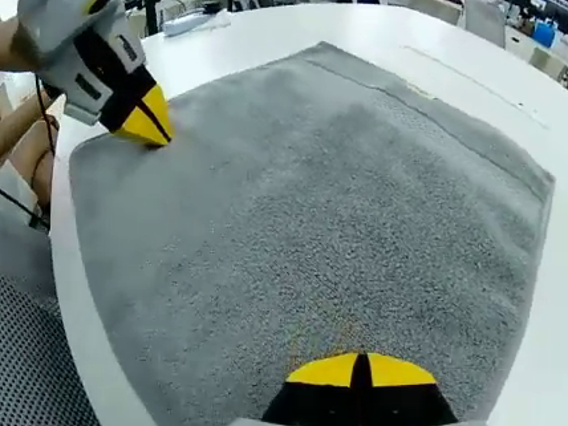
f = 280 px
more distant of pixel (x=146, y=56) / pixel (x=341, y=220) - pixel (x=146, y=56)
pixel (x=548, y=299) distance to camera - 11.4 cm
viewer distance to pixel (x=150, y=154) - 20.9 cm
measured depth of pixel (x=197, y=47) - 40.2 cm
